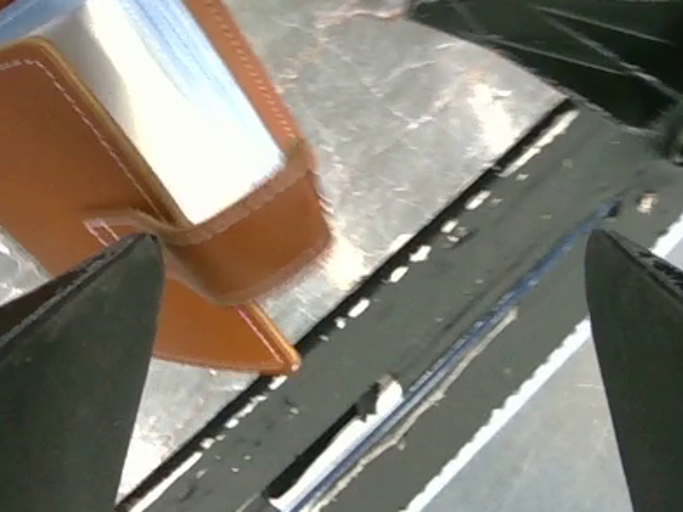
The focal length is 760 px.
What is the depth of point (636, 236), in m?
0.39
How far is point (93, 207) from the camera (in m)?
0.18
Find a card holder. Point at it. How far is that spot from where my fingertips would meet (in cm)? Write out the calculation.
Where the fingertips would meet: pixel (370, 247), depth ~ 14.9 cm
Card holder: pixel (0, 116), depth ~ 16.4 cm
Forward = object depth - fingertip depth = 16.4 - 14.9 = 1.5 cm
Right of the fingertips ~ -8.1 cm
Down from the fingertips ~ -2.7 cm
Straight-line distance = sqrt(forward**2 + right**2 + down**2) = sqrt(1.5**2 + (-8.1)**2 + (-2.7)**2) = 8.7 cm
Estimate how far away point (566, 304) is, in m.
0.37
